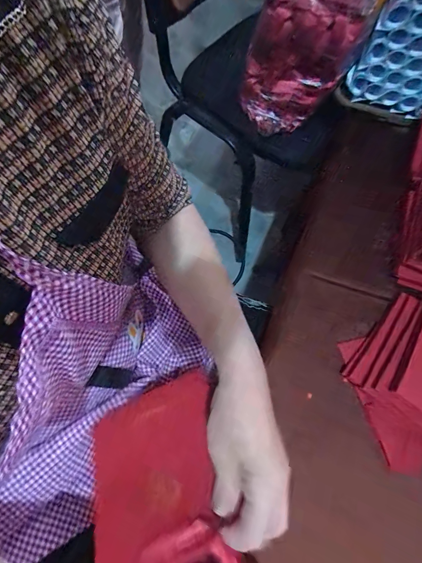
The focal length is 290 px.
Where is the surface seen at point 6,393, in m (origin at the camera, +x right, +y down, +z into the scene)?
(-0.162, 0.086, 0.223)

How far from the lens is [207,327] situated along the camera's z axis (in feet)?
0.983

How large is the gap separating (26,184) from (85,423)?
28.9 cm

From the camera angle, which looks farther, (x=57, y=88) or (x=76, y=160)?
(x=76, y=160)

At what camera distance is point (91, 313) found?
26.1 cm

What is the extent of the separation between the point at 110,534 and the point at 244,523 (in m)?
0.125

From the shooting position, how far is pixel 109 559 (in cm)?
26.3

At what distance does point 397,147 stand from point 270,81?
10.15 inches

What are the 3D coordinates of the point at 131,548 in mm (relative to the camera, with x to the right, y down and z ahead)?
(-69, 220, 263)

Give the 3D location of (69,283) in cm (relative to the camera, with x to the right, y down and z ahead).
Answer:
(-10.9, 0.0, 21.4)

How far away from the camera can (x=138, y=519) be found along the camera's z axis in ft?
0.909

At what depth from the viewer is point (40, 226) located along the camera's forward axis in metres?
0.187

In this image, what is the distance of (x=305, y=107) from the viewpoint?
548 mm

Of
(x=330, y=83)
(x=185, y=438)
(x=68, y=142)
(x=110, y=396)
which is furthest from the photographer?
(x=330, y=83)

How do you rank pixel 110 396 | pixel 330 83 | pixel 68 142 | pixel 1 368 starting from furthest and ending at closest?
pixel 330 83 > pixel 110 396 > pixel 1 368 > pixel 68 142

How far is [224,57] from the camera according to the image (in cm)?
56.9

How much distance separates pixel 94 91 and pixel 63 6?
42mm

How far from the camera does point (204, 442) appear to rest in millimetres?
304

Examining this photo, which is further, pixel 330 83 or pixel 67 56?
pixel 330 83

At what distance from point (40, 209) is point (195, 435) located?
0.257 metres

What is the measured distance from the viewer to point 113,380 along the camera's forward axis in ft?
1.213

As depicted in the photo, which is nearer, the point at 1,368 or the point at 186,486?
the point at 1,368

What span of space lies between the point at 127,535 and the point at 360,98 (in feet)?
2.186
